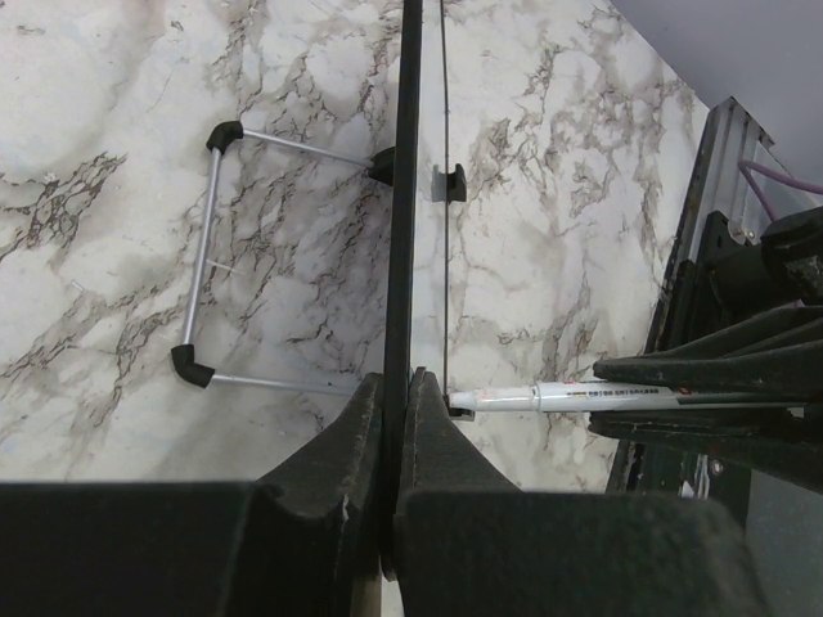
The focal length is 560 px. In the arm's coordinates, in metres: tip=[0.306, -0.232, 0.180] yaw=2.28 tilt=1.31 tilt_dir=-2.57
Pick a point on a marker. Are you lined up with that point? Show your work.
Marker: at (585, 397)
Where the gripper would land if lowered vertically: (256, 467)
Gap right in the image: about 0.068 m
Gap up in the image: about 0.005 m
Image right, in the arm's axes = (cos(yaw), sin(yaw)) = (cos(2.28), sin(2.28)) = (-0.651, 0.759)
Image up, in the arm's axes = (-sin(yaw), cos(yaw)) = (-0.759, -0.651)
Move = gap right * image right + gap up * image up = 0.068 * (-0.651, 0.759) + 0.005 * (-0.759, -0.651) = (-0.048, 0.048) m
New position = tip + move = (0.306, -0.232) + (-0.048, 0.048) = (0.258, -0.184) m
Length of the move = sqrt((-0.048)^2 + 0.048^2) = 0.068 m
Lined up (within 0.02 m)? 0.068 >= 0.02, so no
